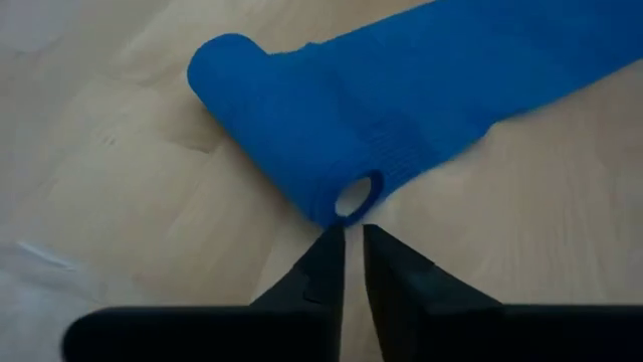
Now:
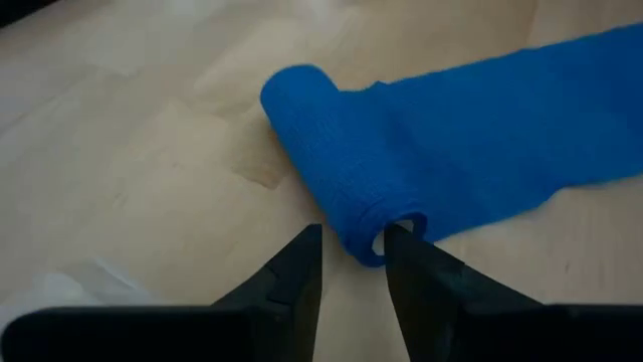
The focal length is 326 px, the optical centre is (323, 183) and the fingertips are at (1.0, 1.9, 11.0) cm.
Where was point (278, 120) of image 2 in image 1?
[210, 94]
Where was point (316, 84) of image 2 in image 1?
[245, 54]
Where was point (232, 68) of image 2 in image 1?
[155, 38]
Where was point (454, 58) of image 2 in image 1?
[383, 11]
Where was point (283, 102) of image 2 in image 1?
[213, 76]
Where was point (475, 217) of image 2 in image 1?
[421, 162]
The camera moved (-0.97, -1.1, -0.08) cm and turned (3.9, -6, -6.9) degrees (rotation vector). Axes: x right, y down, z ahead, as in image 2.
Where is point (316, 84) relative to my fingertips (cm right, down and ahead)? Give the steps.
Match in image 1: (245, 54)
Lens distortion: small
Without the rotation = (245, 54) rotated by (-3.9, 6, 6.9) degrees = (296, 75)
Parallax in x = 296 - 316 = -20 px
Pixels from centre = 296 - 323 = -27 px
Depth = (focal length * move right - pixels from centre * move ahead) / parallax = (326 * (-0.97) - (-27) * (-0.08)) / (-20) = (-316.22 - 2.16) / (-20) = -318.38 / (-20) = 15.9 cm
Right of the camera = (x - centre x) * depth / focal length = (316 - 323) * 15.9 / 326 = -0.3 cm
Down from the camera = (y - centre y) * depth / focal length = (84 - 183) * 15.9 / 326 = -4.8 cm
From the fingertips = (right, down, depth) - fingertips = (-0.3, -4.8, 15.9) - (1.0, 1.9, 11.0) = (-1.3, -6.7, 4.9) cm
If I closed now, would that point be between the fingertips? no
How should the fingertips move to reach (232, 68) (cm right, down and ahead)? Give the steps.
Match in image 1: (155, 38)
Lens distortion: small, but there's too little parallax to triangulate reliably
Estimated depth ~ 21.0 cm
Right of the camera = (x - centre x) * depth / focal length = (232 - 323) * 21.0 / 326 = -5.9 cm
Down from the camera = (y - centre y) * depth / focal length = (68 - 183) * 21.0 / 326 = -7.4 cm
From the fingertips = (right, down, depth) - fingertips = (-5.9, -7.4, 21.0) - (1.0, 1.9, 11.0) = (-6.9, -9.3, 10.0) cm
If I closed now, would that point be between the fingertips? no
